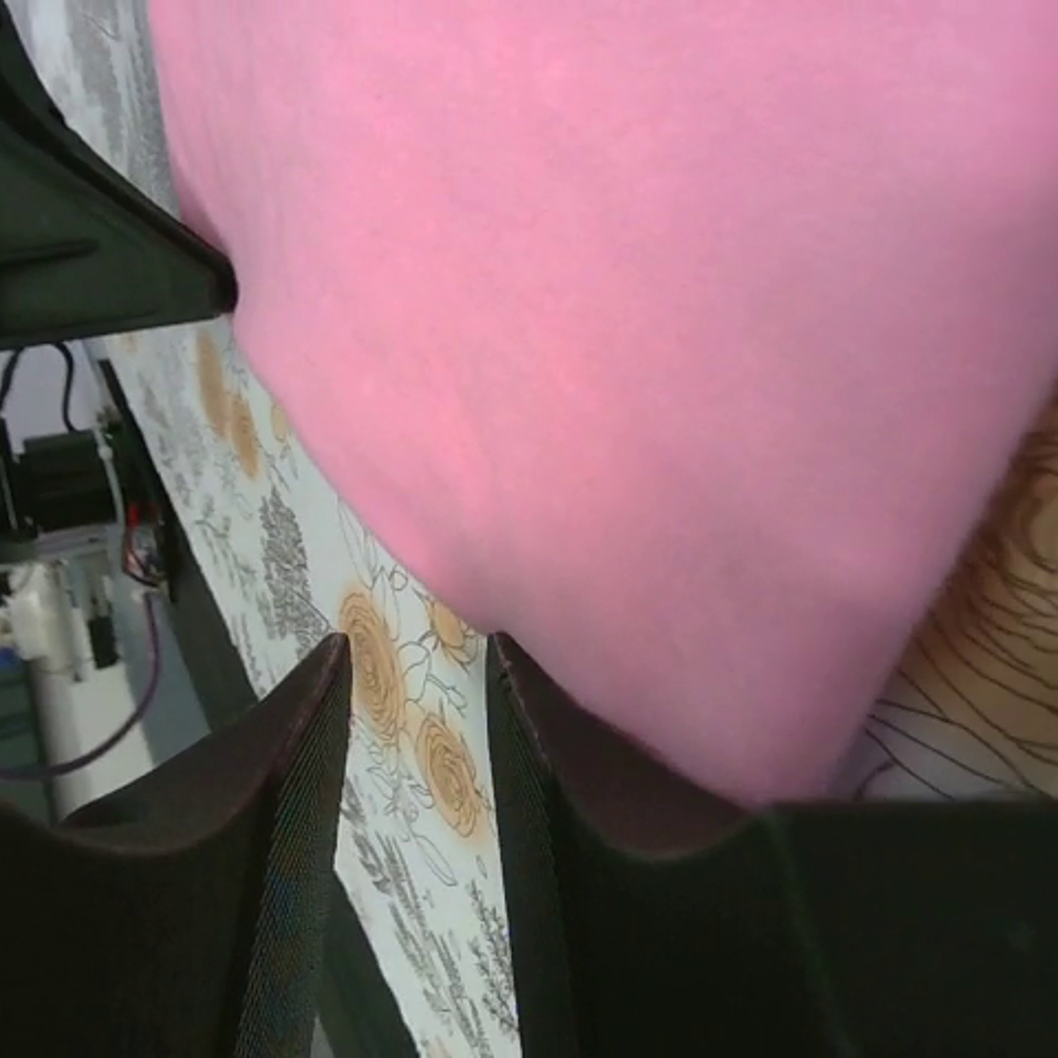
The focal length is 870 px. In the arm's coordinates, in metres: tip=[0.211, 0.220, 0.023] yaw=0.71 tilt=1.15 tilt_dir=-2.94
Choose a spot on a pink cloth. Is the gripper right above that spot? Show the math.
Pink cloth: pixel (668, 314)
Going straight down, the gripper lands at: (465, 638)
Offset right in the image ~ 0.046 m
Offset up in the image ~ 0.063 m
Image right, in the arm's axes = (cos(yaw), sin(yaw)) = (cos(0.71), sin(0.71)) = (0.758, 0.652)
Image up, in the arm's axes = (-sin(yaw), cos(yaw)) = (-0.652, 0.758)
Move = offset right * image right + offset up * image up = 0.046 * (0.758, 0.652) + 0.063 * (-0.652, 0.758) = (-0.006, 0.078) m
Goal = tip + move = (0.211, 0.220) + (-0.006, 0.078) = (0.205, 0.298) m
Distance to move = sqrt((-0.006)**2 + 0.078**2) = 0.078 m
Lined up (within 0.02 m)? 0.078 >= 0.02, so no
